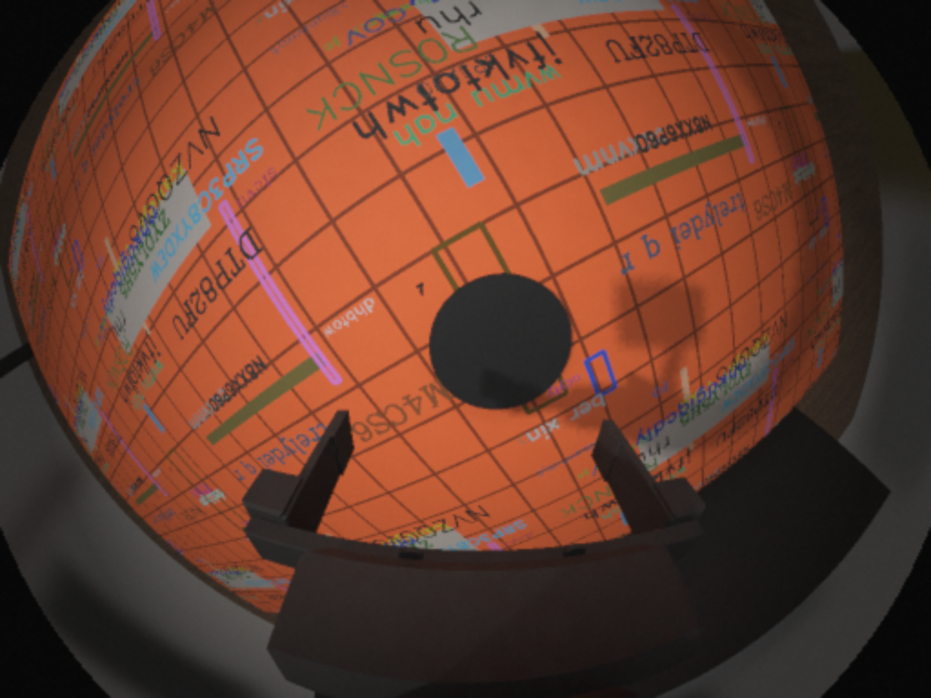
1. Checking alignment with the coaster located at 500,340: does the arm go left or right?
right
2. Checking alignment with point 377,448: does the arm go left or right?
left
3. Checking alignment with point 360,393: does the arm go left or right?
left
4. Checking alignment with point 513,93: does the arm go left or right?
right
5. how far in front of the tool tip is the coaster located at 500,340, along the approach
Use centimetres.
9.0
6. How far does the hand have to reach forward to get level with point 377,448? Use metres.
0.092
